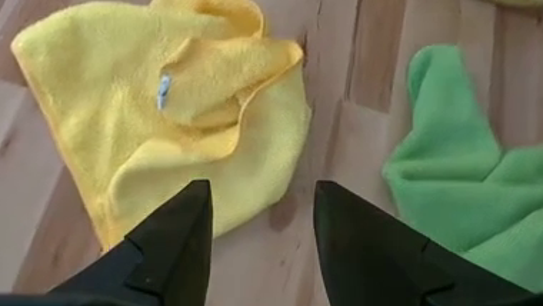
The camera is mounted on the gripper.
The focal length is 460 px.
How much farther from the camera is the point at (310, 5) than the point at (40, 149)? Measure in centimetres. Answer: 9.3cm
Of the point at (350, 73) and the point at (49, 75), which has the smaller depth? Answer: the point at (49, 75)
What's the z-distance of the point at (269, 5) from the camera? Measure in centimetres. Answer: 38.2cm
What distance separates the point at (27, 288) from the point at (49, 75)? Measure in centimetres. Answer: 14.0cm
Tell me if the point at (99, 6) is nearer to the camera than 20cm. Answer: nope
